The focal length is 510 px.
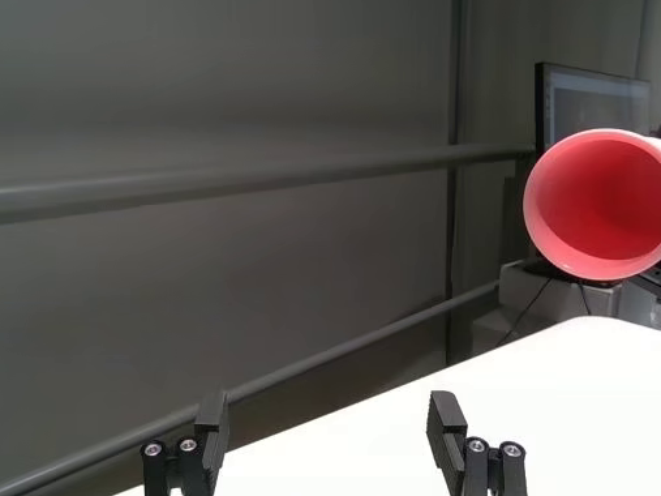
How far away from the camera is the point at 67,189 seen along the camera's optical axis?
22.16 inches

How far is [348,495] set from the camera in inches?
16.09

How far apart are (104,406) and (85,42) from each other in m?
0.581

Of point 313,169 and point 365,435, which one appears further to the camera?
point 313,169

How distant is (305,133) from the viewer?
1068 mm

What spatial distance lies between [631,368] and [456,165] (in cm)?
59.1

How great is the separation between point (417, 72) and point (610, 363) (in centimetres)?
87.1

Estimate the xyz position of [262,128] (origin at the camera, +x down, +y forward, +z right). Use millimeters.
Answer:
(-231, 993, -132)

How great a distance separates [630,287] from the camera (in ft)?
3.567

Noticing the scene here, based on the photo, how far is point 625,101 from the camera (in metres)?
1.271

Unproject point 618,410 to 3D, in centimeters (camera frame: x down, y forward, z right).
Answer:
(16.7, 53.3, 29.6)

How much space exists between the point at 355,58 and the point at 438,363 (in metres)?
0.939

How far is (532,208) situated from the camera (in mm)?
263

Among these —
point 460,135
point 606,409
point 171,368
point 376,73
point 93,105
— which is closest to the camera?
point 606,409

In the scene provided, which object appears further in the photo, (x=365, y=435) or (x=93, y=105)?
(x=93, y=105)

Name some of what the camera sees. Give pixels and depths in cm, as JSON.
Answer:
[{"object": "monitor", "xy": [592, 93], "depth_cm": 112.6}]

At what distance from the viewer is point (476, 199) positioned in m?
1.536

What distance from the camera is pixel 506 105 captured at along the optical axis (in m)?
1.587
